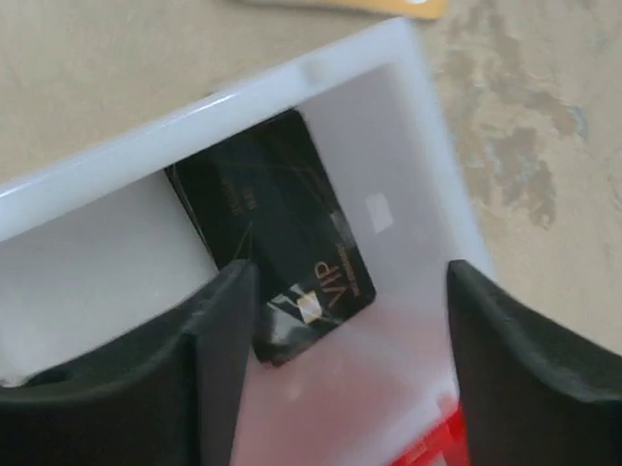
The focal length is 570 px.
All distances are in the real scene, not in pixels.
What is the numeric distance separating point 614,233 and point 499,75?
0.438 feet

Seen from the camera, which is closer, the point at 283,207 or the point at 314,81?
the point at 314,81

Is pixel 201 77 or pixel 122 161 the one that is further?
pixel 201 77

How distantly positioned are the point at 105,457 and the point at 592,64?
325 millimetres

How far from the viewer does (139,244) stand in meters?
0.208

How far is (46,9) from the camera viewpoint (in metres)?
0.187

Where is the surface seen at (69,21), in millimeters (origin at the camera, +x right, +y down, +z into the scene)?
(-80, -70, 190)

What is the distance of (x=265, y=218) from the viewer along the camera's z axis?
21.9cm

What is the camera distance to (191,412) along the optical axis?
0.094 meters

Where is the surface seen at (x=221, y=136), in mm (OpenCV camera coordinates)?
(-21, -23, 138)

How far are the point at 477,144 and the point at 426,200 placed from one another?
0.116 metres

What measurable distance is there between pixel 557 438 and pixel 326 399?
0.144 metres

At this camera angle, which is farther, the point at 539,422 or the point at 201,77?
the point at 201,77

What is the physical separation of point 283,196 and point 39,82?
0.091 m

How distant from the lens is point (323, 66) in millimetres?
148

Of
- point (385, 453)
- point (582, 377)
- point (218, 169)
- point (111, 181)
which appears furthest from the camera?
point (218, 169)

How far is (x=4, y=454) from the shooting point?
52 millimetres

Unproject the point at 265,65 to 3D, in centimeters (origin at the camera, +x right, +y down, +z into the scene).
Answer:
(-1.7, -6.6, 22.1)

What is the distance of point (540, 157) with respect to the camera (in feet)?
0.968

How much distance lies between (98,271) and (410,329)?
4.56 inches

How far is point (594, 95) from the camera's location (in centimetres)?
30.8

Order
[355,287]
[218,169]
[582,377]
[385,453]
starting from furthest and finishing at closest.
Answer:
[355,287] > [218,169] > [385,453] > [582,377]

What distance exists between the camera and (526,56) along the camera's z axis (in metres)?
0.281
